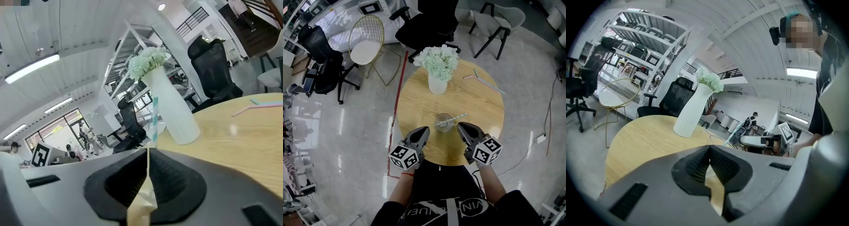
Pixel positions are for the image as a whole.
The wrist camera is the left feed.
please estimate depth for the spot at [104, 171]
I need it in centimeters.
around 8 centimeters
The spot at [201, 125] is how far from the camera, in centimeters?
around 31 centimeters
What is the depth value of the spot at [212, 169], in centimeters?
around 7 centimeters
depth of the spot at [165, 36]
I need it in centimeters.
around 125 centimeters
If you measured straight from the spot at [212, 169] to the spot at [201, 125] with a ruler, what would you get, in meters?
around 0.28 meters
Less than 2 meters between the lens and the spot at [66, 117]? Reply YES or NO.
NO
